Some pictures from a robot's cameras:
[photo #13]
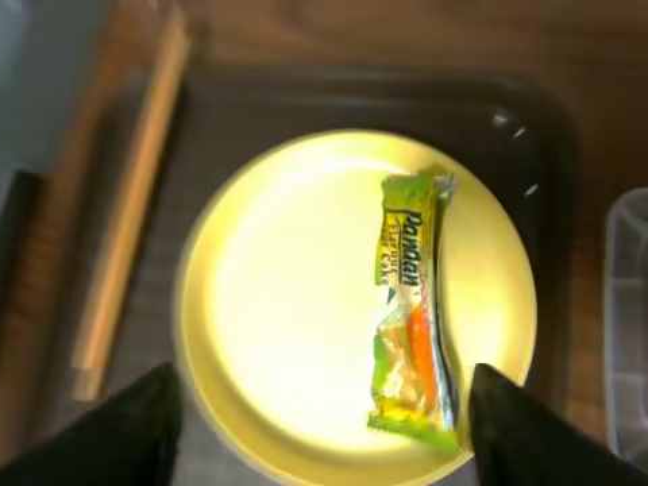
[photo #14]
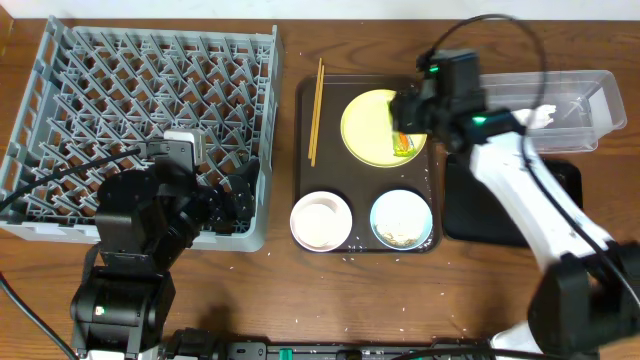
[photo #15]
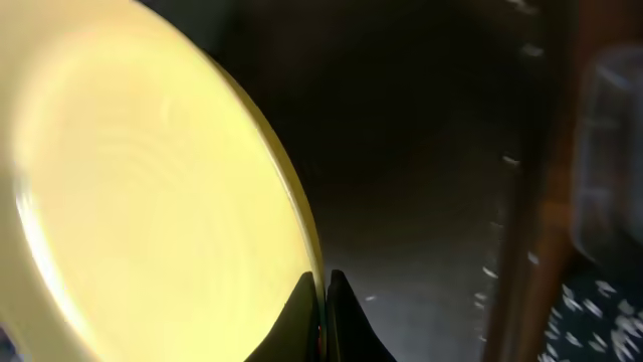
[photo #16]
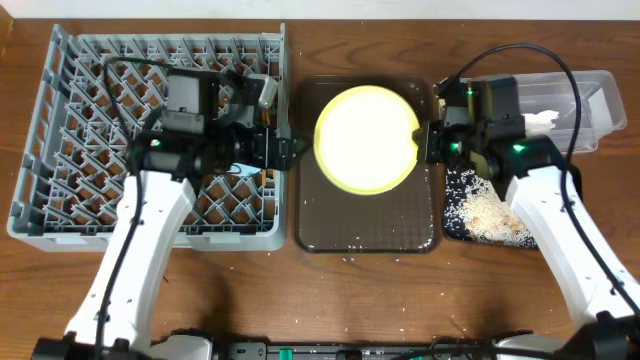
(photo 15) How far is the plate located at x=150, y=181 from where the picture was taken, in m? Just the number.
0.136

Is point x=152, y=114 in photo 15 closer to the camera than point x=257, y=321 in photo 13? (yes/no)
Yes.

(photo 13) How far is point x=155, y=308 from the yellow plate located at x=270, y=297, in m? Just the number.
0.077

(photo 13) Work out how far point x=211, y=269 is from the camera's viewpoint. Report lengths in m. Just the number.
0.260

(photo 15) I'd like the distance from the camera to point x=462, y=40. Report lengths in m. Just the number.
0.255

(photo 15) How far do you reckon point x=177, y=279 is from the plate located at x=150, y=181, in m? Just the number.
0.044

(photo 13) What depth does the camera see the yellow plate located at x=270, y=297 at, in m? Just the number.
0.257

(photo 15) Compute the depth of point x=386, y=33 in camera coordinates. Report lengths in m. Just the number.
0.281

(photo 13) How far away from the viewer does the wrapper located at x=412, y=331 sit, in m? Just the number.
0.222

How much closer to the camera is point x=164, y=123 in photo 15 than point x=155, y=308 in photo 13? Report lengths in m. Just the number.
0.151

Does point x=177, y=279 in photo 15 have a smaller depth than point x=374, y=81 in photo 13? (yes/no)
Yes.

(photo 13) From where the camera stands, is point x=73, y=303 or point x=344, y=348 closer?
point x=344, y=348

